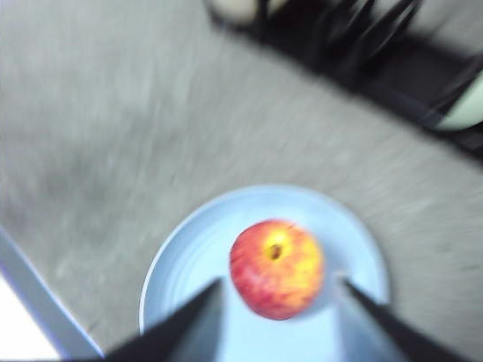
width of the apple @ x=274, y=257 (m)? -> Maybe 0.067 m.
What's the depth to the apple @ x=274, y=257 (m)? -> About 0.288 m.
